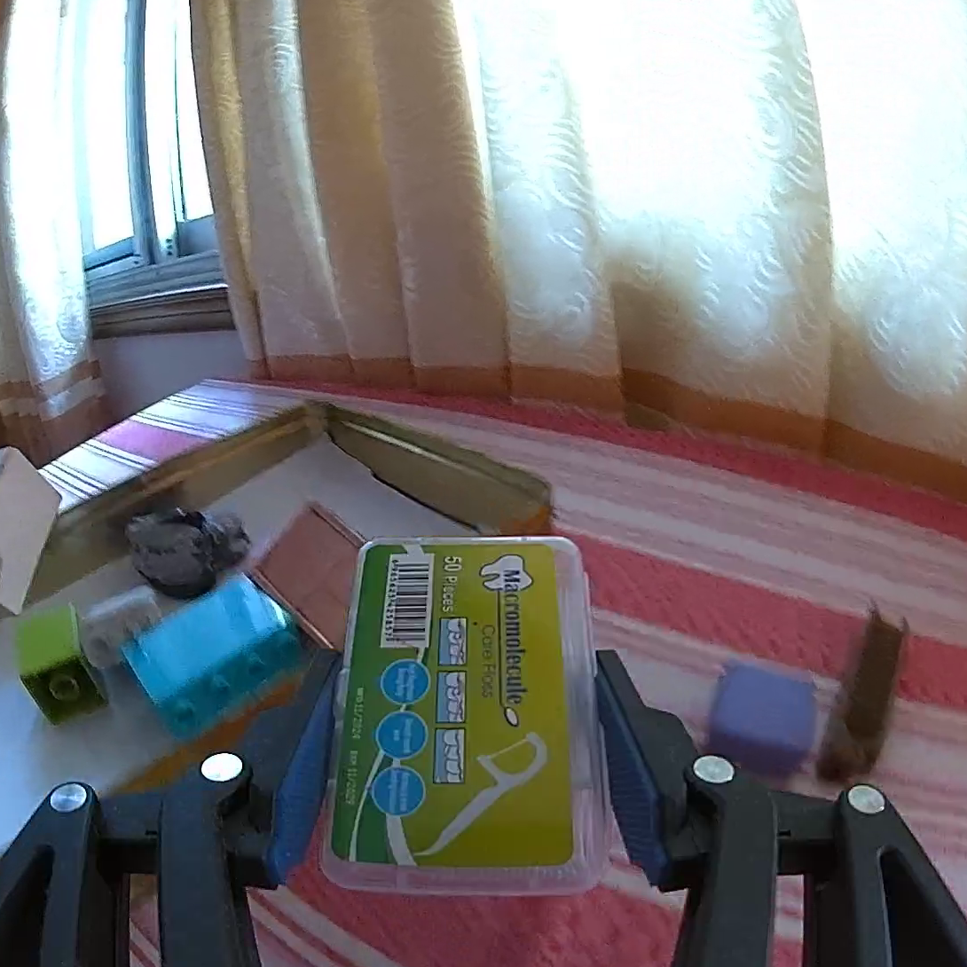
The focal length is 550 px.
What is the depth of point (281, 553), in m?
0.212
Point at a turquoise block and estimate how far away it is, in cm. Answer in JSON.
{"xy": [214, 656], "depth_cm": 17.7}
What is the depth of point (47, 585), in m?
0.244
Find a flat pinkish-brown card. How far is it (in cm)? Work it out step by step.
Location: (311, 572)
Endpoints: (291, 612), (359, 536)
Size in pixels = √((359 - 291)² + (612 - 536)²) = 102 px
Physical size ≈ 4.0 cm
Depth = focal length × physical size / size in pixels = 550 × 4.0 / 102 = 21.6 cm
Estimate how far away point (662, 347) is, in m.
0.388
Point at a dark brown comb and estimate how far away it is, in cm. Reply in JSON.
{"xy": [866, 692], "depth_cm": 16.8}
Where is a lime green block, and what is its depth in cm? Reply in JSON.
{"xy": [58, 665], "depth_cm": 17.1}
